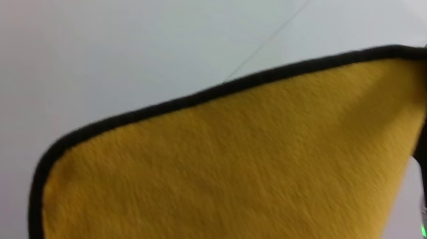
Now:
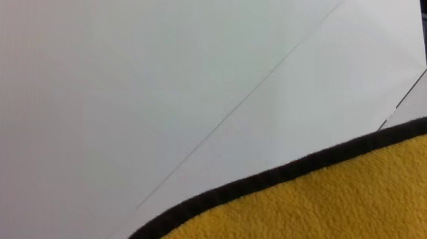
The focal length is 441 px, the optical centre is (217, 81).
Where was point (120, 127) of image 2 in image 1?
[122, 82]
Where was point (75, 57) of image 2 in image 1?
[76, 6]
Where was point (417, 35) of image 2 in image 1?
out of view
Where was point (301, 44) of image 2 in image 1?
[311, 4]
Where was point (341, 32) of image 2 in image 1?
out of view
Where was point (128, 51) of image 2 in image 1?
[132, 2]
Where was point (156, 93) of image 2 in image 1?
[159, 48]
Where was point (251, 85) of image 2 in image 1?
[257, 44]
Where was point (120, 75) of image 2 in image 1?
[123, 27]
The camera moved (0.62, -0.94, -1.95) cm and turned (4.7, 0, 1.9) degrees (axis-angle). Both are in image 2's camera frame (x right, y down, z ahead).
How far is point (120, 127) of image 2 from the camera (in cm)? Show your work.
Match in image 1: (122, 82)
Lens distortion: small
Without the rotation = (122, 82) rotated by (-4.7, 0, -1.9) degrees = (122, 121)
Disparity in y = 121 - 127 = -6 px, too small to triangulate
Depth by eye ≈ 55.2 cm
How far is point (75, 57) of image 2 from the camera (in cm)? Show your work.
Match in image 1: (76, 6)
Lens distortion: small
Without the rotation = (76, 6) rotated by (-4.7, 0, -1.9) degrees = (76, 47)
Disparity in y = 47 - 57 = -10 px
Pixels from centre = 47 - 81 = -34 px
Depth = (focal length · move down - pixels from centre · move ahead) / disparity = (441 · (-0.94) - (-34) · (-1.95)) / (-10) = (-414.54 - 66.3) / (-10) = -480.84 / (-10) = 48.1 cm
